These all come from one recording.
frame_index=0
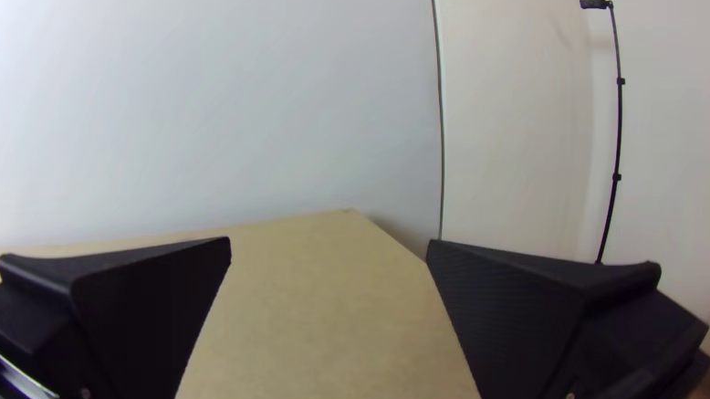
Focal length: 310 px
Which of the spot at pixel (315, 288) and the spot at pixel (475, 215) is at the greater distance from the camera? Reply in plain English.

The spot at pixel (475, 215).

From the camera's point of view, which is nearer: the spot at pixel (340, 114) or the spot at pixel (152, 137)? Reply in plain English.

Pretty sure it's the spot at pixel (152, 137).

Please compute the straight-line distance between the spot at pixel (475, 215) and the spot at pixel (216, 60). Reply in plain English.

~74.2cm

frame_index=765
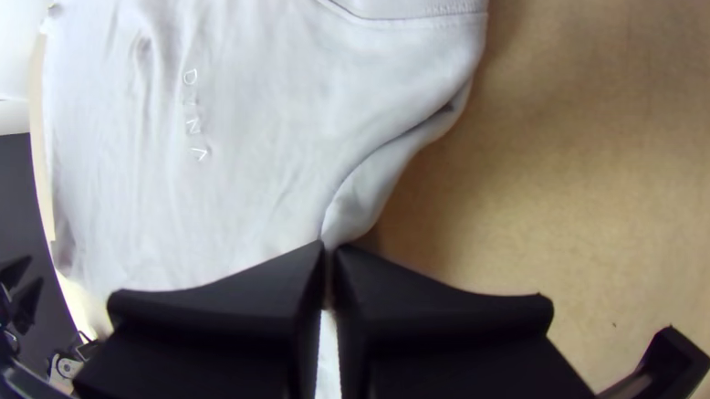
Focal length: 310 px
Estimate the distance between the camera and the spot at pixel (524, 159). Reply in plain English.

10.6cm.

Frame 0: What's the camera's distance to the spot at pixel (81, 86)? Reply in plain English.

37.5cm.

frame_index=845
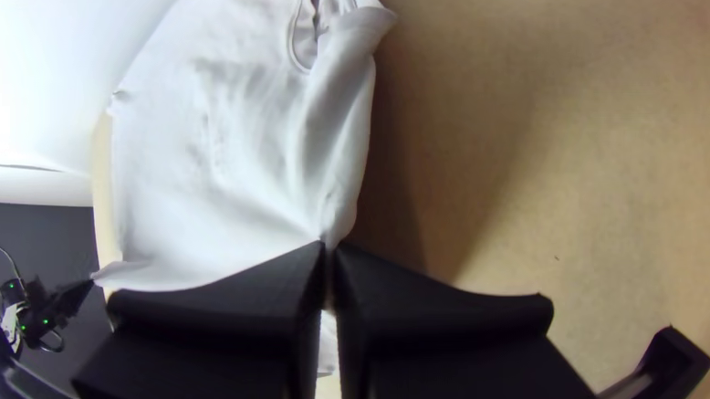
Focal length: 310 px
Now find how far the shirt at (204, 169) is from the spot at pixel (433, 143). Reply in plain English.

I get 24.4cm.

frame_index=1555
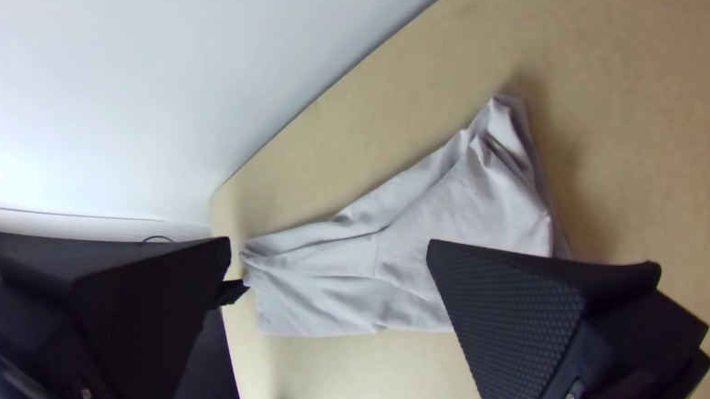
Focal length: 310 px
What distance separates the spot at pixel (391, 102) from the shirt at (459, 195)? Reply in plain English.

I get 15.7cm.

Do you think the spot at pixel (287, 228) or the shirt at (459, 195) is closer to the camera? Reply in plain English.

I'd say the shirt at (459, 195).

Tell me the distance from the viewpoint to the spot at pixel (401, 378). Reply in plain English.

Estimated at 36.5cm.

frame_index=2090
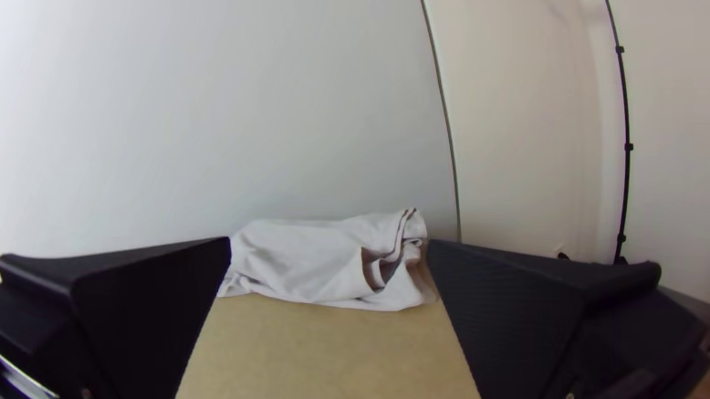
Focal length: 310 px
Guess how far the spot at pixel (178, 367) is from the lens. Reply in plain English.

Roughly 6.7cm from the viewpoint.

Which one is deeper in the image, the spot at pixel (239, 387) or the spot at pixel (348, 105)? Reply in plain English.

That's the spot at pixel (348, 105).

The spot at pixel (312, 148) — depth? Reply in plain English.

59.9cm, roughly.

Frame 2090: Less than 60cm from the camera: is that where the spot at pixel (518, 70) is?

No.

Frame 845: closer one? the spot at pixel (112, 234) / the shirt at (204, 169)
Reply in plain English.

The shirt at (204, 169), by the look of it.

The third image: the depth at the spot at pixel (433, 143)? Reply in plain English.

The camera is 20.1cm from the spot at pixel (433, 143).

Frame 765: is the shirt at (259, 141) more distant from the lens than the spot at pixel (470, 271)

Yes.

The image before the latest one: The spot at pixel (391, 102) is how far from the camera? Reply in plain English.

Depth: 38.6cm.

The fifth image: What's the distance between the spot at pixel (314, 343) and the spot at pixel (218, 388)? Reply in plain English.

About 10.3cm apart.

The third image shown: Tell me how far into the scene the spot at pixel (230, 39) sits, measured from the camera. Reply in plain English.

Its depth is about 29.4cm.

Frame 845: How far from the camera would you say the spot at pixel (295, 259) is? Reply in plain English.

The camera is 8.2cm from the spot at pixel (295, 259).

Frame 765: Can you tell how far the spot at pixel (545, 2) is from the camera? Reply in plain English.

I'd say 8.7cm.

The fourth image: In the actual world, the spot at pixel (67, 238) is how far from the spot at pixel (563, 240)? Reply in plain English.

It's about 214.6cm.

